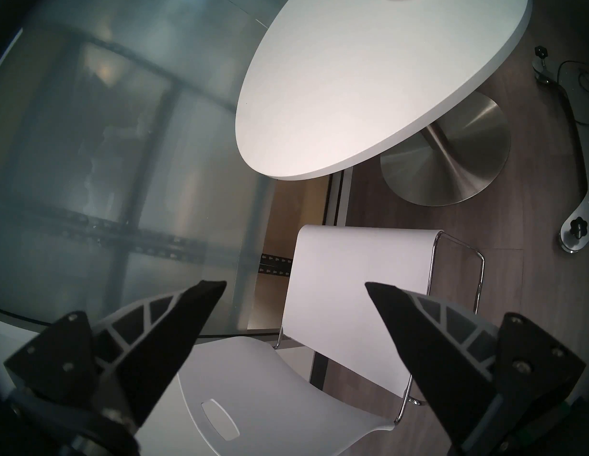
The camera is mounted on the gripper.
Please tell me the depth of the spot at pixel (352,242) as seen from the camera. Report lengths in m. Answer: Around 0.633 m.
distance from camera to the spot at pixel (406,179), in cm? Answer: I'd estimate 105.4 cm.
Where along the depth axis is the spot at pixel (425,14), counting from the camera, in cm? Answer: Roughly 28.7 cm.
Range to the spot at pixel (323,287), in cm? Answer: It's about 67.1 cm away.
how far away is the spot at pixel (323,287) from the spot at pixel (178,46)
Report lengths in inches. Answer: roughly 39.3 in
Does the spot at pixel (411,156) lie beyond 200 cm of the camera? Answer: Nope.
